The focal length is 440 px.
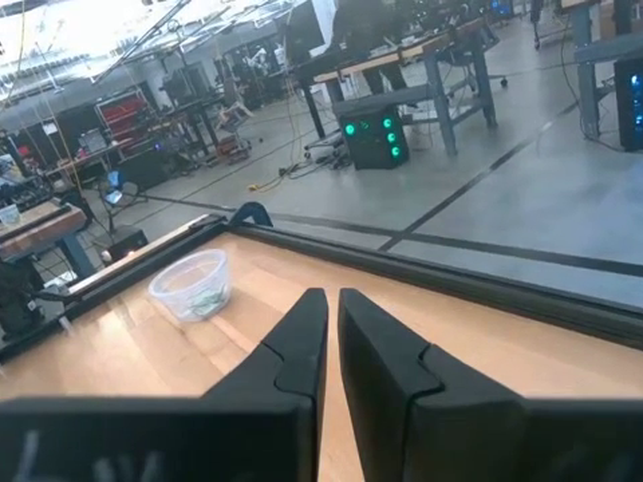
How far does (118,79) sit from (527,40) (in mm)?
3669

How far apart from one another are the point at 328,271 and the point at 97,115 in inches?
172.69

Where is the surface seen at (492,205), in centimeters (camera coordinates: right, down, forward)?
(99.8, -20.9, 262.1)

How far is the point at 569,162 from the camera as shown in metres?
2.791

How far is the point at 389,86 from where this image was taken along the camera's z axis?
3.504 metres

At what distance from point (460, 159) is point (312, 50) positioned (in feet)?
5.218

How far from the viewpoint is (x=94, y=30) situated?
3.929 meters

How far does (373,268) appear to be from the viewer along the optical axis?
0.509 meters

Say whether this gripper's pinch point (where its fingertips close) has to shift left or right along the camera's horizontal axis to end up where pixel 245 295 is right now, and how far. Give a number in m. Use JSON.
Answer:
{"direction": "left", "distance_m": 0.104}

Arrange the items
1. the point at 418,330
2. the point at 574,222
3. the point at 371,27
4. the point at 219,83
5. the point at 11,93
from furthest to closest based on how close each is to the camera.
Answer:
the point at 219,83, the point at 11,93, the point at 371,27, the point at 574,222, the point at 418,330

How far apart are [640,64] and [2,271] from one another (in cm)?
308.5

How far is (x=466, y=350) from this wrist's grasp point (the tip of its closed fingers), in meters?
0.273

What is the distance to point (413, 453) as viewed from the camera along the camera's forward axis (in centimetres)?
6.4

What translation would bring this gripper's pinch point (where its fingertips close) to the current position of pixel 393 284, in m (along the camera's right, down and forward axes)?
(0.073, 0.028, 0.363)

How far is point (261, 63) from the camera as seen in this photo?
4428mm

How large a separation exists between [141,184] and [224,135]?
101.1 cm

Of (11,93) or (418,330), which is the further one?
(11,93)

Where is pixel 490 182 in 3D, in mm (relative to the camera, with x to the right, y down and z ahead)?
(1101, -381, 2913)

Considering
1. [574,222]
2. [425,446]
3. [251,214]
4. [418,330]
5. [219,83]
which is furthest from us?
[219,83]

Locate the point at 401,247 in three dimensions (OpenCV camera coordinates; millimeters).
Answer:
(448, 34, 2513)

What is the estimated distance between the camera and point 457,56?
11.524ft

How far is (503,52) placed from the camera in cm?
357.2

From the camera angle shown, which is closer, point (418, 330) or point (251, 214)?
point (418, 330)

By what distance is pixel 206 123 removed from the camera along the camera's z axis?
453.3 cm

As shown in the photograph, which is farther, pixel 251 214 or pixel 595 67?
pixel 595 67

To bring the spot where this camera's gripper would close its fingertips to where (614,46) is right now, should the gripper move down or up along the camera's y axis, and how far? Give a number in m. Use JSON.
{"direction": "up", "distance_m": 1.139}

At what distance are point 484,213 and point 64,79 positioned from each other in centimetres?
385.6
